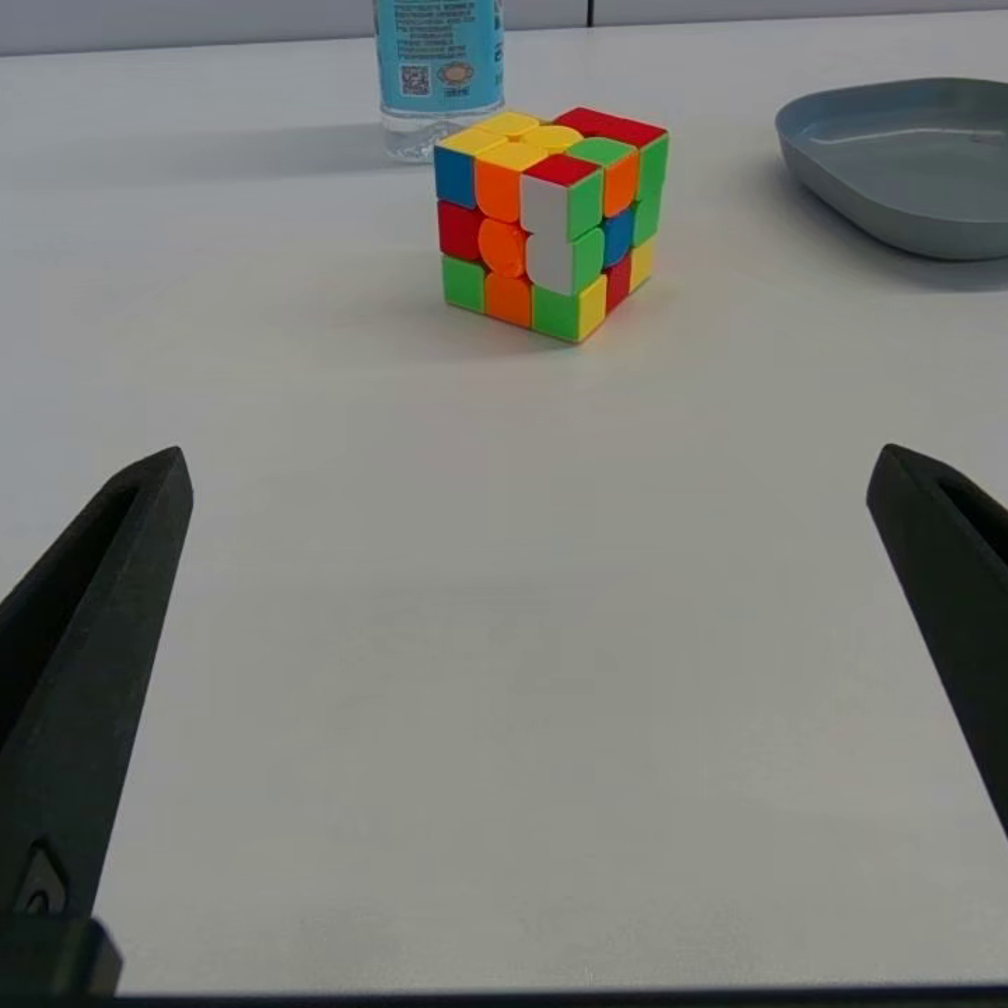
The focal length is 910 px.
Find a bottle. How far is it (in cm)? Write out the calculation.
Position in the image: (420, 100)
Endpoints: (380, 80), (501, 80)
Size in pixels = 501 - 380 = 121 px
Actual size: about 5.4 cm
Distance = focal length * actual size / size in pixels = 910 * 5.4 / 121 = 40.6 cm
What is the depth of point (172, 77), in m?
0.531
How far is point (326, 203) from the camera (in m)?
0.395
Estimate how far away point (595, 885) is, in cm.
17.1
